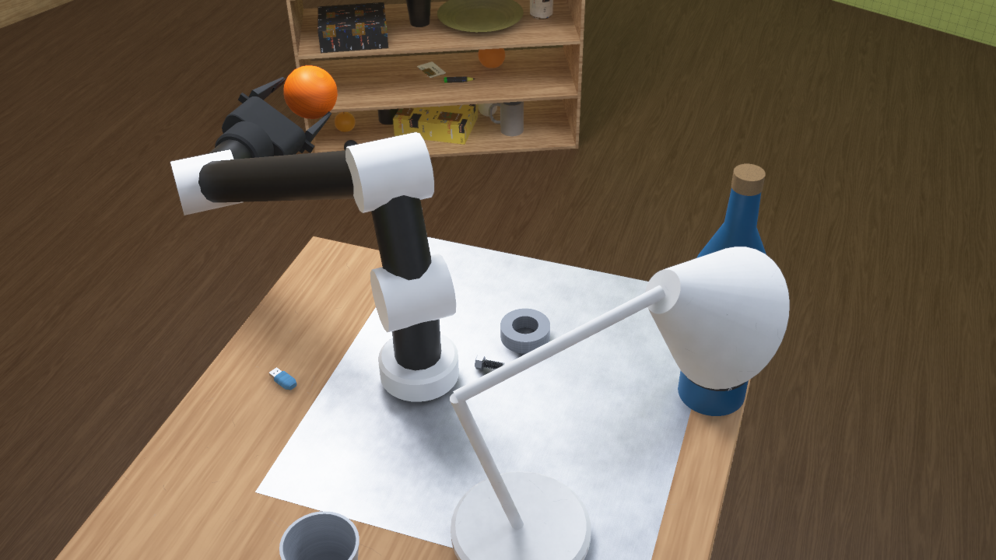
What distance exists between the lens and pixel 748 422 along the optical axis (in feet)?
7.29

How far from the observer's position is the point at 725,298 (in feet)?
2.89

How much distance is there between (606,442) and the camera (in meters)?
1.12

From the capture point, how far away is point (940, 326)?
2.45 meters

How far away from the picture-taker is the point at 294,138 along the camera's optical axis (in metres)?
1.43

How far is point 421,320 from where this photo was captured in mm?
1107

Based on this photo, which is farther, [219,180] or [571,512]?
[219,180]

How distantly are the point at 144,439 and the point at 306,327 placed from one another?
1.11 meters

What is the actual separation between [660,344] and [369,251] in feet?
1.36

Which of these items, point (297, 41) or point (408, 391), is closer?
point (408, 391)

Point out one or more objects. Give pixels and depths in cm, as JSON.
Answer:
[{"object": "plug", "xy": [283, 379], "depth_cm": 118.7}]

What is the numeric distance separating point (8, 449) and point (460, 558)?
1.56 m

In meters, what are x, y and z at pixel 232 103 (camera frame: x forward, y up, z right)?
(3.301, 0.569, -0.854)

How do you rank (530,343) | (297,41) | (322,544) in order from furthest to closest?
(297,41) → (530,343) → (322,544)

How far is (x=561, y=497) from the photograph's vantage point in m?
1.04

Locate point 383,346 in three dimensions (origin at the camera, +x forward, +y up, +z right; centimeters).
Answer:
(119.4, -7.7, -13.3)

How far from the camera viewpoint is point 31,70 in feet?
11.44

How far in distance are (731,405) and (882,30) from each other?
291.9cm
